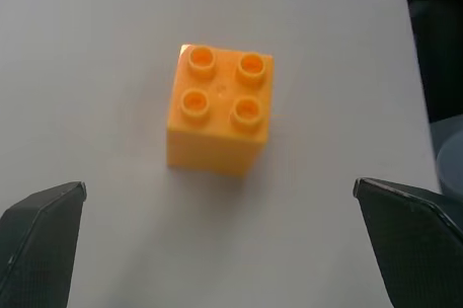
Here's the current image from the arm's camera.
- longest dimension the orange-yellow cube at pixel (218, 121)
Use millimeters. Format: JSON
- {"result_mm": 43}
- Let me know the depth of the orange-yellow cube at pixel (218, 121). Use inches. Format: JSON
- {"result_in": 4.8}
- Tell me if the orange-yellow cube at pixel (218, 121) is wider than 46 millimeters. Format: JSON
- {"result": false}
